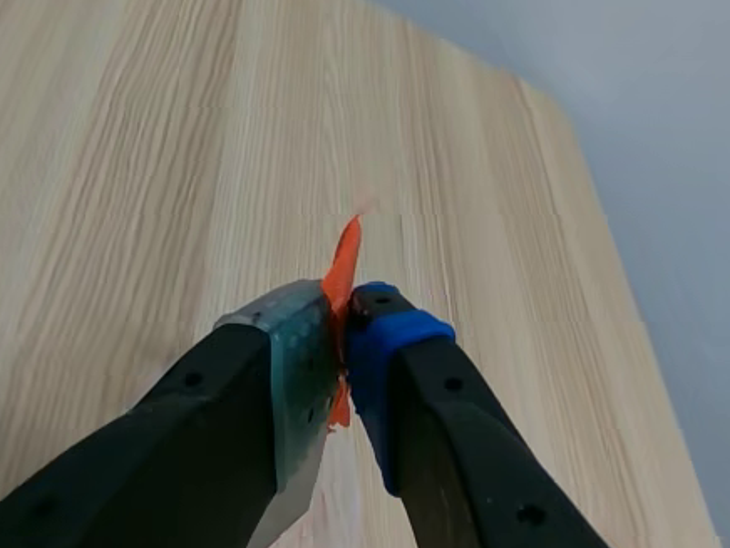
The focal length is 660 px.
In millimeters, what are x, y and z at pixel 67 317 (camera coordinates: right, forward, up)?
(-145, 329, -22)

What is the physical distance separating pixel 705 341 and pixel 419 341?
882 mm

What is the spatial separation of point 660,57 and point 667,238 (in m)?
0.23

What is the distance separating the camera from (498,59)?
810 mm

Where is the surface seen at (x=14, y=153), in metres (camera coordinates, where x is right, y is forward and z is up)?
(-0.191, 0.369, 0.066)

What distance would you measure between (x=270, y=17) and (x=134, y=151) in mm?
231

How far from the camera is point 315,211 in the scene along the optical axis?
462 mm

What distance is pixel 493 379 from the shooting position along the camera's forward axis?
0.45 metres

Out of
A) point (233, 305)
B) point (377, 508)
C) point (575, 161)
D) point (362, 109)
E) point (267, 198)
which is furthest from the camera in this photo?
point (575, 161)

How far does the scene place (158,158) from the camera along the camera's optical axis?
419 millimetres

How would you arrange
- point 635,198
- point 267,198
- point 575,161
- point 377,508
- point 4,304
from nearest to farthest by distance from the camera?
point 4,304, point 377,508, point 267,198, point 575,161, point 635,198

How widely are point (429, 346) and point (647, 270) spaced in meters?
0.83

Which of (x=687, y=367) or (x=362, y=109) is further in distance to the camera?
(x=687, y=367)

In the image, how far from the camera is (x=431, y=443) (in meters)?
0.08

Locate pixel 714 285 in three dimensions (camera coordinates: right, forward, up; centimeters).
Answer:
(44.7, 81.0, -1.5)

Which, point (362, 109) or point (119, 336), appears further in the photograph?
point (362, 109)

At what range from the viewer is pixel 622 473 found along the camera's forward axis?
1.510ft

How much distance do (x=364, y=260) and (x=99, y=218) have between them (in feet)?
0.56

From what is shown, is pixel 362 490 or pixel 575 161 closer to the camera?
pixel 362 490

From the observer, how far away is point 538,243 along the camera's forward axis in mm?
581

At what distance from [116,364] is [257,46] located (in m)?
0.32

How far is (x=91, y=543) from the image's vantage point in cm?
6.1

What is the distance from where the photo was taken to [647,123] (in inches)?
29.83
